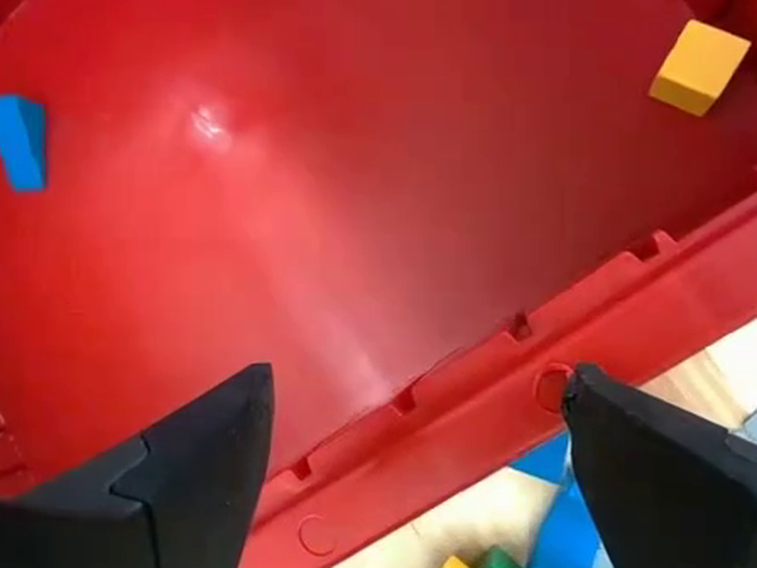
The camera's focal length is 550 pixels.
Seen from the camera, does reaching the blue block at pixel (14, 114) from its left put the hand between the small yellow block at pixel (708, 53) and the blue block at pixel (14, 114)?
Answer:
no
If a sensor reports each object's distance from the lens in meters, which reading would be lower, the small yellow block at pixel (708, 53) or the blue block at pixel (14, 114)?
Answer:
the small yellow block
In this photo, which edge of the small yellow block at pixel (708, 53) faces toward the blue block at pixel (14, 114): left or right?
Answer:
left
